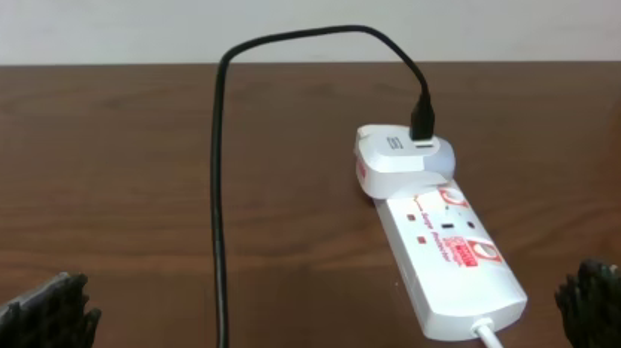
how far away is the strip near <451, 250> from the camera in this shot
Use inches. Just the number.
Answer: 12.2
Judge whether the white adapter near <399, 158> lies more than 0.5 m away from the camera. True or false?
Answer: false
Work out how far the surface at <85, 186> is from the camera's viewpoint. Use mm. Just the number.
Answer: 388
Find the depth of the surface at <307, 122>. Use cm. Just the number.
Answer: 48.3
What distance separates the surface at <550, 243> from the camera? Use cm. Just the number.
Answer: 35.8
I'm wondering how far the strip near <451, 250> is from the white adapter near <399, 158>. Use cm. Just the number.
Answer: 7.1
